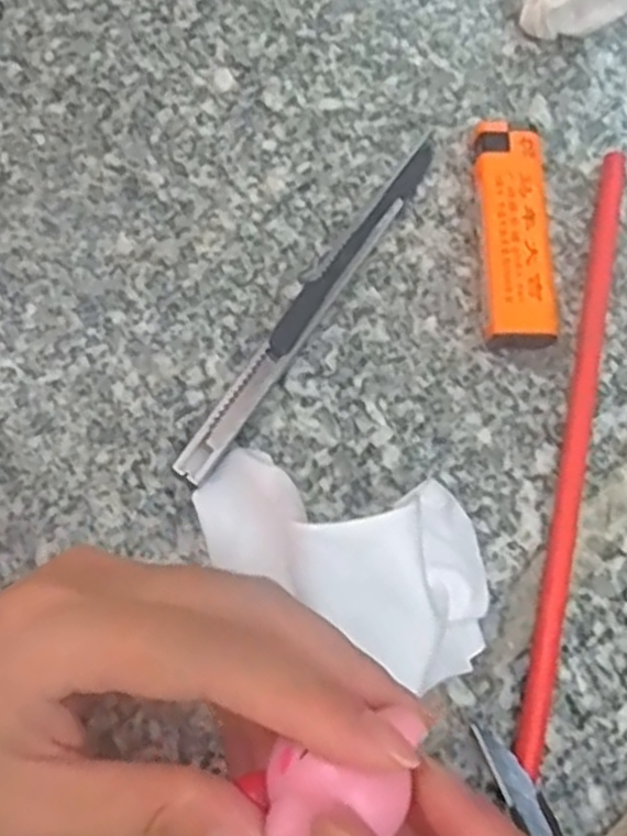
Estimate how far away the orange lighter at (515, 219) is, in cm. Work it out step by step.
Opposite edges: (505, 120), (523, 345)
Physical size across the line of sight ≈ 7.7 cm
Size in pixels = √((523 − 505)² + (345 − 120)²) = 226 px
Focal length ≈ 850 px
Depth = focal length × physical size / size in pixels = 850 × 7.7 / 226 = 29.0 cm
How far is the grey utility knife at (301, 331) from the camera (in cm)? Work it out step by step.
Opposite edges: (432, 140), (185, 479)
Physical size across the line of sight ≈ 14.2 cm
Size in pixels = √((432 − 185)² + (479 − 140)²) = 419 px
Depth = focal length × physical size / size in pixels = 850 × 14.2 / 419 = 28.8 cm
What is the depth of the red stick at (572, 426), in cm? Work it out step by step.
Opposite edges: (618, 149), (527, 771)
Physical size across the line of sight ≈ 20.4 cm
Size in pixels = √((618 − 527)² + (771 − 149)²) = 629 px
Depth = focal length × physical size / size in pixels = 850 × 20.4 / 629 = 27.6 cm
